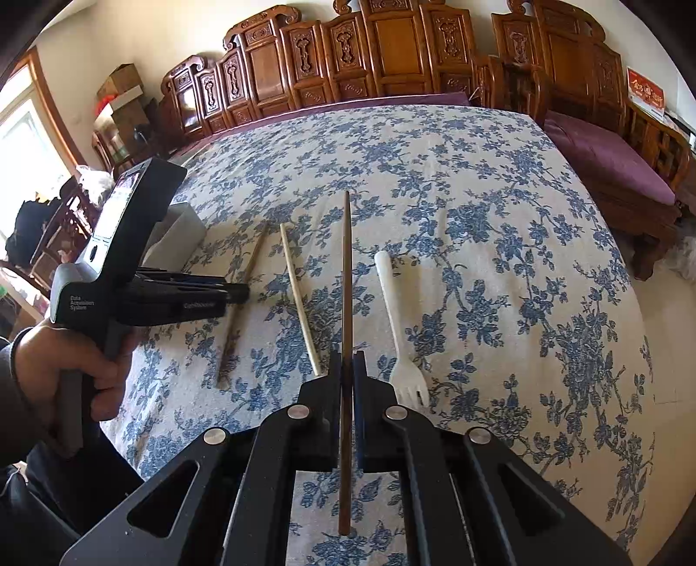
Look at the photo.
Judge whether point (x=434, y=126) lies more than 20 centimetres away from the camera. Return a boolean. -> True
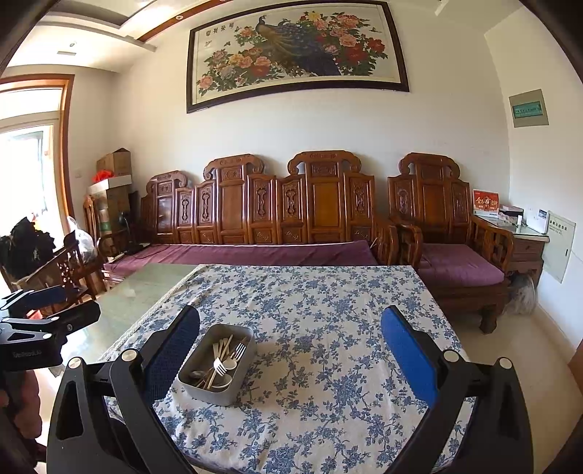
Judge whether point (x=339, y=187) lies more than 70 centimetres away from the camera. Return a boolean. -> True
